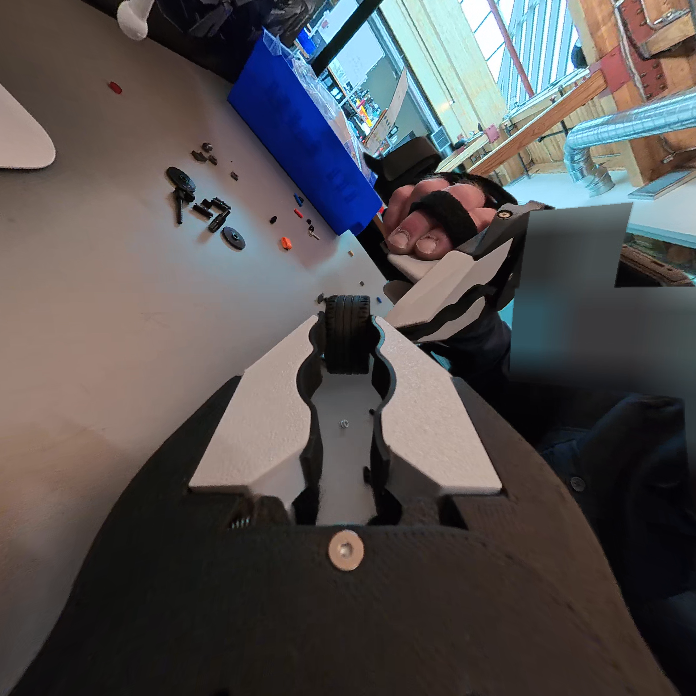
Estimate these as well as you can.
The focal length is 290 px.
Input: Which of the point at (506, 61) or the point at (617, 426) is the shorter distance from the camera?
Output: The point at (617, 426).
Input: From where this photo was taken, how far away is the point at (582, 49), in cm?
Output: About 309.4 cm.
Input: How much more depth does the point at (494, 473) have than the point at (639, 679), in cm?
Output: About 2.5 cm.
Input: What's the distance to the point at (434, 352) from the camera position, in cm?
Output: About 43.5 cm.
